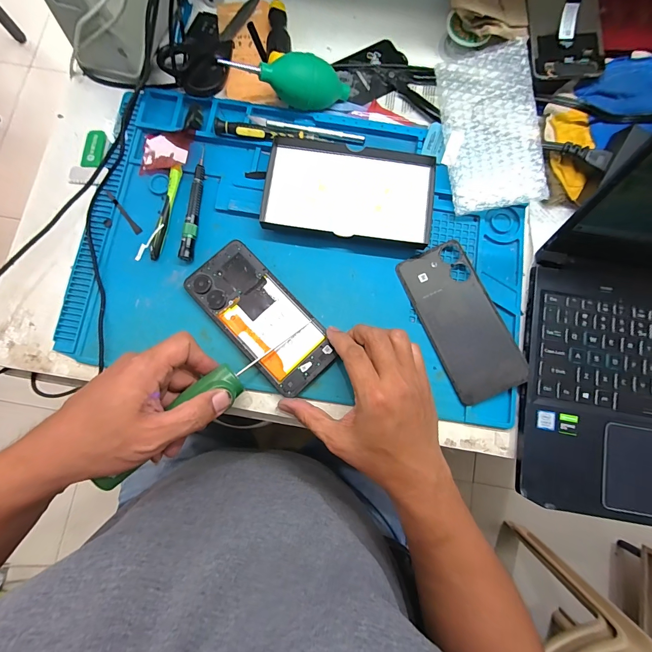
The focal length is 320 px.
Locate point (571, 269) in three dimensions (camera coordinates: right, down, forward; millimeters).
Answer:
(256, -59, 339)

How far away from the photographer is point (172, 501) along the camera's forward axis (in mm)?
285

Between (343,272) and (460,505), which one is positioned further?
(343,272)

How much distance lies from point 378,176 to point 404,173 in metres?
0.030

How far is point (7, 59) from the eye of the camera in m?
1.257

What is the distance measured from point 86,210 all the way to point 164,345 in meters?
0.206

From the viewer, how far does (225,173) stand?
0.366m

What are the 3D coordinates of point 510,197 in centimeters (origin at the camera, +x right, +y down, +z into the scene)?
(19.4, -13.5, 34.2)

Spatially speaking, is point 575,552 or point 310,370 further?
point 575,552

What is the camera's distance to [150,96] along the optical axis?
37.8cm

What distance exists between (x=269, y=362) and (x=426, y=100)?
36.5 cm

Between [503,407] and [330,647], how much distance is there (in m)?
0.251

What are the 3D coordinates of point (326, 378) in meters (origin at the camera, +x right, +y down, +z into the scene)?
(0.001, 0.054, 0.333)

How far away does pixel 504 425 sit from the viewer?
331 mm

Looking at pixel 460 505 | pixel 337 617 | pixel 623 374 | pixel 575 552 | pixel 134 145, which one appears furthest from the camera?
pixel 575 552

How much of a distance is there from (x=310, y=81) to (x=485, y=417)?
39.6 centimetres

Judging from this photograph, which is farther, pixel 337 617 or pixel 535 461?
pixel 535 461

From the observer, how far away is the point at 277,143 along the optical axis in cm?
35.6

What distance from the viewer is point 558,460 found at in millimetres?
312

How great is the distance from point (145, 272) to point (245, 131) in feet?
0.617

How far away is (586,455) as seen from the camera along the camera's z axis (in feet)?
1.034

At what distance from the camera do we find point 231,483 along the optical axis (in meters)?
0.321

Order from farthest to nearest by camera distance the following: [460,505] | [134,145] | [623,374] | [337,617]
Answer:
[134,145]
[623,374]
[460,505]
[337,617]
